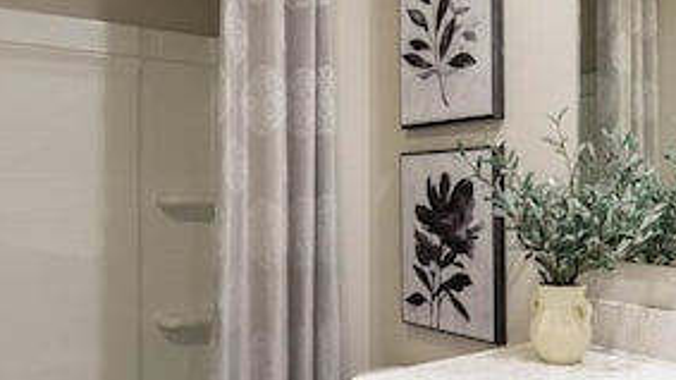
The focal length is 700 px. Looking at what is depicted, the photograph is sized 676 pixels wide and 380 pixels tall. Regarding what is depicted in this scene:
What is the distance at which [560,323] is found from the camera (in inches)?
52.5

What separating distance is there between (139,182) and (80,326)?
555 mm

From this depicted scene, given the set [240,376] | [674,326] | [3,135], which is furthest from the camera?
[3,135]

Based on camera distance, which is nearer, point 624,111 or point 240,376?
point 624,111

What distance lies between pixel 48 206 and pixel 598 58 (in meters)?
1.98

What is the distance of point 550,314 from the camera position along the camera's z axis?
1343mm

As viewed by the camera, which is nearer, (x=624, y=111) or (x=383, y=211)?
(x=624, y=111)

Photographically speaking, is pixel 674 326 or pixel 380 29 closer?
pixel 674 326

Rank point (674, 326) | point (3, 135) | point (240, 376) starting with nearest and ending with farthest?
point (674, 326), point (240, 376), point (3, 135)

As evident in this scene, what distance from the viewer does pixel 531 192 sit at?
140 centimetres

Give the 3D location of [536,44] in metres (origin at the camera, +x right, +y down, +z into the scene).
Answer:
(0.47, -0.35, 1.59)

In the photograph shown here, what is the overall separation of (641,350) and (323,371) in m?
0.97

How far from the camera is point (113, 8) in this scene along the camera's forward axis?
9.27 feet

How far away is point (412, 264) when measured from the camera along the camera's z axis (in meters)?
1.98

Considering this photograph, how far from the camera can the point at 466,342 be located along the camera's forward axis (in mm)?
1834

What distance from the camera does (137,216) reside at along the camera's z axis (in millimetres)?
2760

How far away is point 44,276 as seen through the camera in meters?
2.61

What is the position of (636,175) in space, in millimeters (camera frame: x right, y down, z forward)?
(612, -29, 1350)

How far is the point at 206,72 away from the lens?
2865 mm

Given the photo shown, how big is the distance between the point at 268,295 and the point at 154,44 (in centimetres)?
127

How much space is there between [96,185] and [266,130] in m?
1.00

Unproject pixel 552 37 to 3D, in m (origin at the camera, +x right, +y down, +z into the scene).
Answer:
(0.50, -0.35, 1.55)

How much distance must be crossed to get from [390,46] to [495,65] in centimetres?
51
